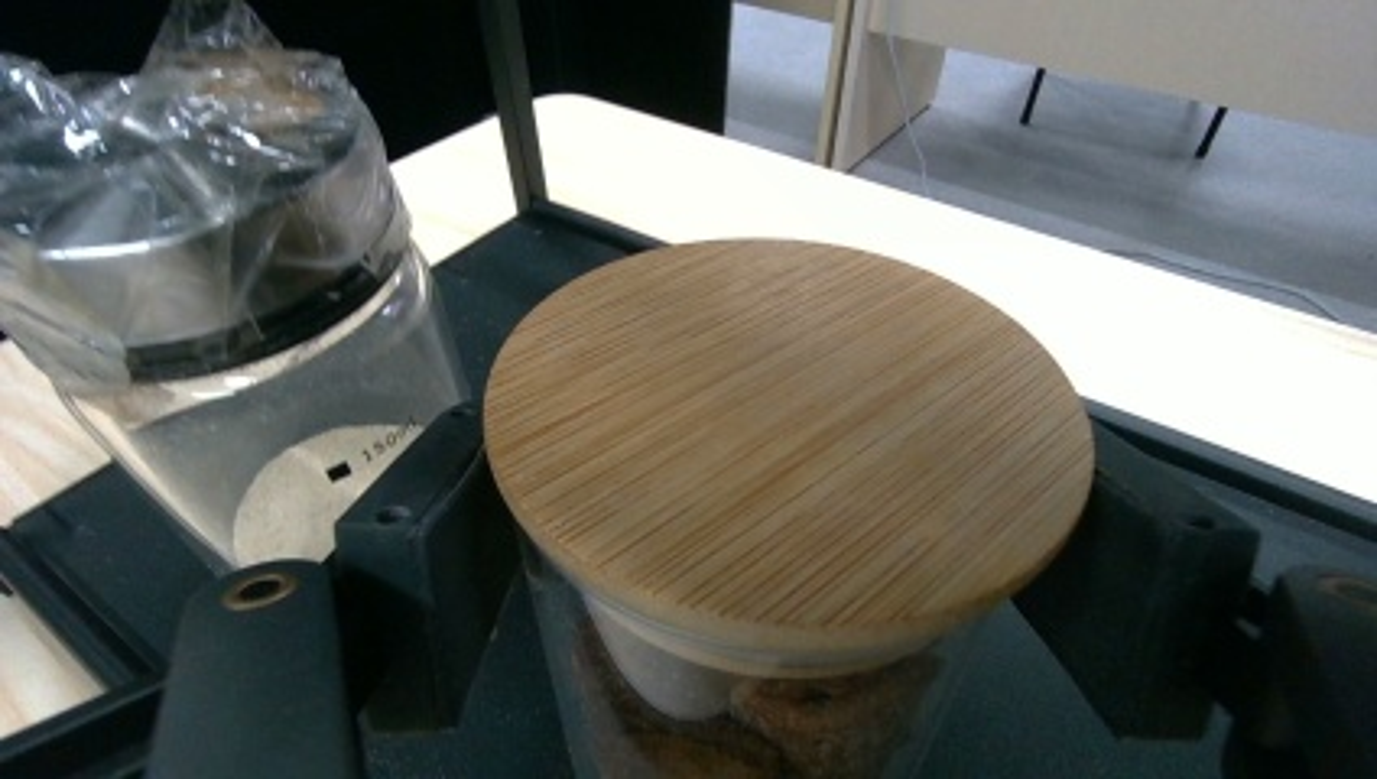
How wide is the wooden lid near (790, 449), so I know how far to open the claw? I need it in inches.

About 2.2in across.

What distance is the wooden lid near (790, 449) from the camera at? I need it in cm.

That's 6.4cm.

